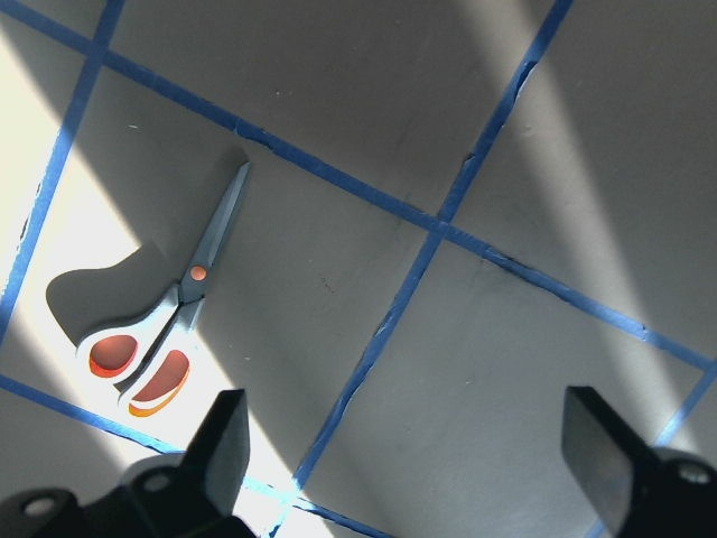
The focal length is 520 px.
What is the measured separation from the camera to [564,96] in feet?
1.094

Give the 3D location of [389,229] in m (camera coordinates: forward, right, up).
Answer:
(0.347, 0.014, 0.026)

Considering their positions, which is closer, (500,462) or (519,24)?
(519,24)

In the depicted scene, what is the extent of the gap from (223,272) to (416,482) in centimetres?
21.2

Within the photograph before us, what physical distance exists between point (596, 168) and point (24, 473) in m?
0.454

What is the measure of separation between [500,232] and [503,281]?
0.035 metres

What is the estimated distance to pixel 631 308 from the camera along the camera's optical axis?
14.64 inches

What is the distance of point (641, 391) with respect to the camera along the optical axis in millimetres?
389

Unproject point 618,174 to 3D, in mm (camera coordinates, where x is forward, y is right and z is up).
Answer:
(348, 167, 62)

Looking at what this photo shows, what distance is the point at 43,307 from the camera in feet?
1.136

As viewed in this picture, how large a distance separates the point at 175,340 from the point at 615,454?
0.301 metres

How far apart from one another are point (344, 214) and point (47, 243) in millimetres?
192

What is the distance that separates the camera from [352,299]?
357 millimetres

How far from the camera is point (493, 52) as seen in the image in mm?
324

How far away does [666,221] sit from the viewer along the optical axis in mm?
357

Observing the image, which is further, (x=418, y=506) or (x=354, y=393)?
(x=418, y=506)

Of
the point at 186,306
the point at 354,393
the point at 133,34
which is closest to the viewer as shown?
the point at 133,34

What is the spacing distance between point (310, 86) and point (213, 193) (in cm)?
9.1

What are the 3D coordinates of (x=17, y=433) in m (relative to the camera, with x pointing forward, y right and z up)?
(0.367, -0.247, -0.117)

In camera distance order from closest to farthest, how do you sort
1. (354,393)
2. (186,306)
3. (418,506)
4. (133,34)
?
(133,34) → (186,306) → (354,393) → (418,506)

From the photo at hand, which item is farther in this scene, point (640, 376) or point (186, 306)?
point (640, 376)

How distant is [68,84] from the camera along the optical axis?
0.315 metres

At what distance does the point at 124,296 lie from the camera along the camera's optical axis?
348 millimetres
